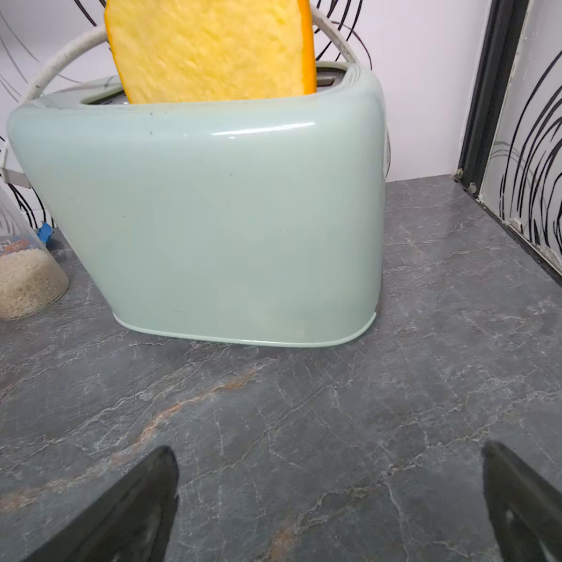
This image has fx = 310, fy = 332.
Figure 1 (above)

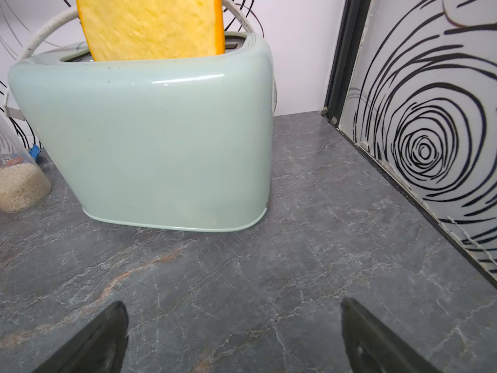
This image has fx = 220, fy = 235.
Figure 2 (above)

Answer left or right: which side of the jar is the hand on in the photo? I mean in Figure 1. right
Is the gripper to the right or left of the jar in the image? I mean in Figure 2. right
